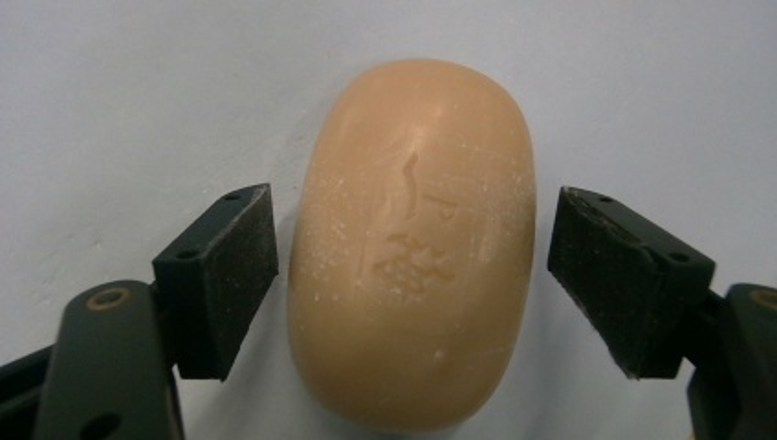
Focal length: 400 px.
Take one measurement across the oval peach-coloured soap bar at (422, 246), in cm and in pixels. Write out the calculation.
Real span ≈ 5.3 cm
Edge pixels: (298, 226), (531, 265)
Span in the image = √((531 − 298)² + (265 − 226)²) = 236 px
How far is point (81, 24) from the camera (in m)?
0.120
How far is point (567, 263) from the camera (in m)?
0.092
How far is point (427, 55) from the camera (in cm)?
12.5
